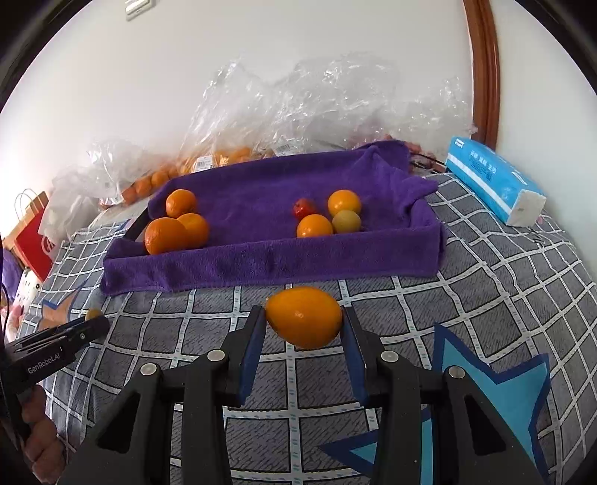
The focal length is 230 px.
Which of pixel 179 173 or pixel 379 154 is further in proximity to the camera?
pixel 179 173

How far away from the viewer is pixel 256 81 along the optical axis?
0.320 metres

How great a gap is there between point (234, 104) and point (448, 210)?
396 mm

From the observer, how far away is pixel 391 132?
0.366 m

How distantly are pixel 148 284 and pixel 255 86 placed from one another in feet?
1.220

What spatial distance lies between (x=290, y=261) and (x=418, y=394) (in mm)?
132

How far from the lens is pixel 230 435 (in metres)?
0.094

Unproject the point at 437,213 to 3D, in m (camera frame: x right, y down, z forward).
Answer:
(0.157, -0.048, 0.234)

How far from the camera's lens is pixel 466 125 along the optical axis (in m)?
0.313

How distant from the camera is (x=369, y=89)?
25.7 centimetres

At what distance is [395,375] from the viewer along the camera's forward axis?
0.062 meters

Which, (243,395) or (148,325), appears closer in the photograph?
(243,395)

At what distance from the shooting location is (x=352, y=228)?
19.5 cm

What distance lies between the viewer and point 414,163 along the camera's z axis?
31.5cm

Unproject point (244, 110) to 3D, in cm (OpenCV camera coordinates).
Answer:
(-11.0, -26.9, 36.1)

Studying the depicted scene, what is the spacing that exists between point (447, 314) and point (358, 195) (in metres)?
0.181

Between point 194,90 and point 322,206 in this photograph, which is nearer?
point 322,206
